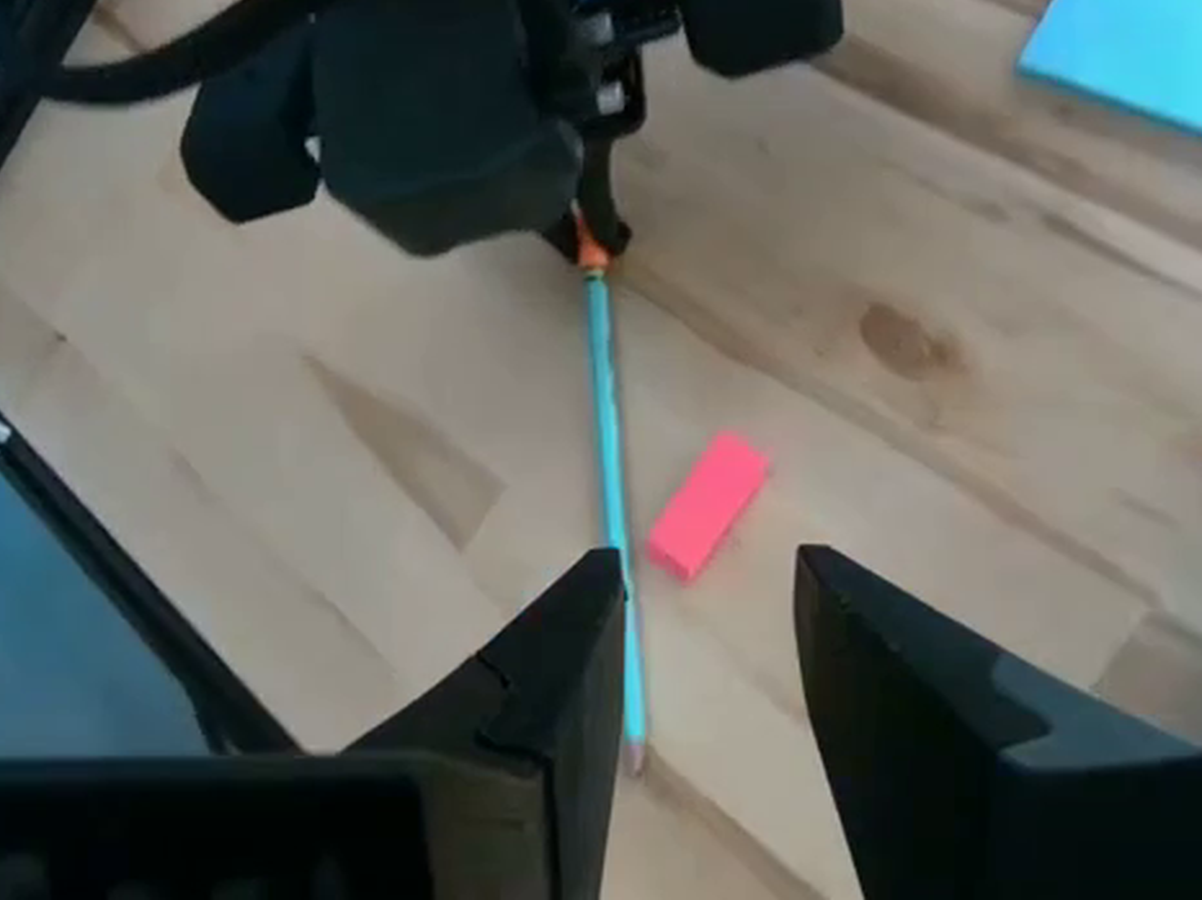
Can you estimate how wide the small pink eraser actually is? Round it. approx. 0.02 m
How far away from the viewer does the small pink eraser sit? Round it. approx. 0.28 m
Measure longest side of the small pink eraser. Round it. approx. 0.05 m
